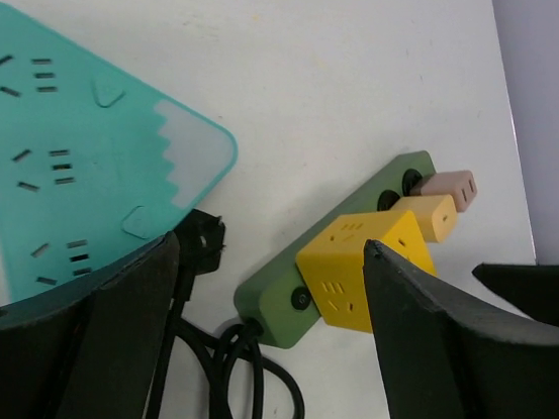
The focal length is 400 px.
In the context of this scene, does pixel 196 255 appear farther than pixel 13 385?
Yes

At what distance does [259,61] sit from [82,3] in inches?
4.90

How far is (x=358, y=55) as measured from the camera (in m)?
0.379

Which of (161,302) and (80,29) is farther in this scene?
(80,29)

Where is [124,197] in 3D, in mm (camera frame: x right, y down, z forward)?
(-74, -6, 190)

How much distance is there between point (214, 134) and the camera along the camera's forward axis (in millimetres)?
213

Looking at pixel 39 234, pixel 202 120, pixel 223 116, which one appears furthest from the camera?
pixel 223 116

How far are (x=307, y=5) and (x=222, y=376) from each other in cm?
30.3

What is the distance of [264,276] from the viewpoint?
26.9 cm

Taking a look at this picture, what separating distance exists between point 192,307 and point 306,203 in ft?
0.402

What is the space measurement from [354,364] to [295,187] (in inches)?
6.28

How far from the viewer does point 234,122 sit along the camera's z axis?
28.0cm

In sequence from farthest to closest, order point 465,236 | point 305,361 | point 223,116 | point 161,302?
point 465,236 → point 305,361 → point 223,116 → point 161,302

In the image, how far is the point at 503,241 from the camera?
55.5 centimetres

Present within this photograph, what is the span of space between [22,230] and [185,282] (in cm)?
8.7

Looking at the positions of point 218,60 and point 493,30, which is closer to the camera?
point 218,60

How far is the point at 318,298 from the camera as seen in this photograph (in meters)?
0.264

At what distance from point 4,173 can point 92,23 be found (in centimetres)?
10.8

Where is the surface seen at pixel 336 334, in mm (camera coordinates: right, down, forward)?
(47, 103, 326)

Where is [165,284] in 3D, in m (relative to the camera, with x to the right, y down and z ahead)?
(-0.039, 0.026, 0.137)

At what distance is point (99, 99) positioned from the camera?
186mm

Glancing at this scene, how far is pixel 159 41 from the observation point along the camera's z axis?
0.816 ft

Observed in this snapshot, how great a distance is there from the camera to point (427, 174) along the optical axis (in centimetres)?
38.1
